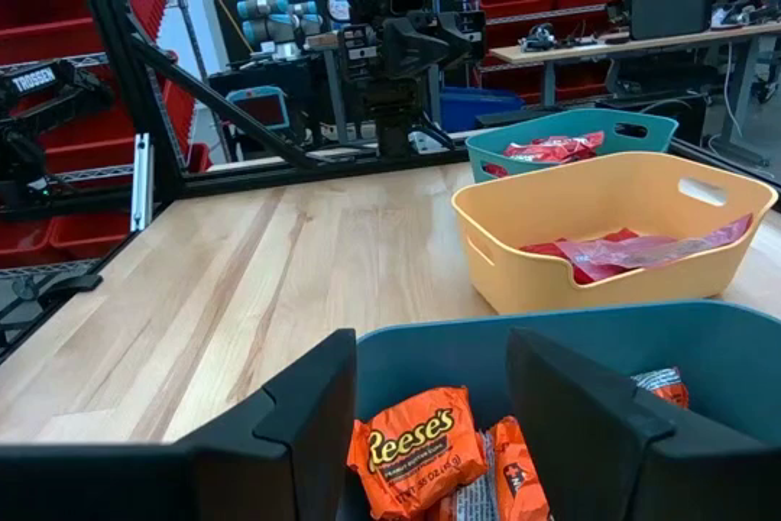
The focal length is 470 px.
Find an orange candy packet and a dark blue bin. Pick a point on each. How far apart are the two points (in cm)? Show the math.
Orange candy packet: at (414, 449), depth ≈ 21.0 cm
Dark blue bin: at (466, 103), depth ≈ 289.4 cm
Gap in the image plane ≈ 116.4 cm
Depth gap = 289.4 - 21.0 = 268.4 cm
Straight-line distance = sqrt(gap in the image plane^2 + depth gap^2) = sqrt(116.4^2 + 268.4^2) = 292.6 cm
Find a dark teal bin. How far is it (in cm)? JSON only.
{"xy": [755, 368], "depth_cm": 21.0}
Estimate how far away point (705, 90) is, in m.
2.748
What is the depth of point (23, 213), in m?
0.756
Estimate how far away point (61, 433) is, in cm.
31.1
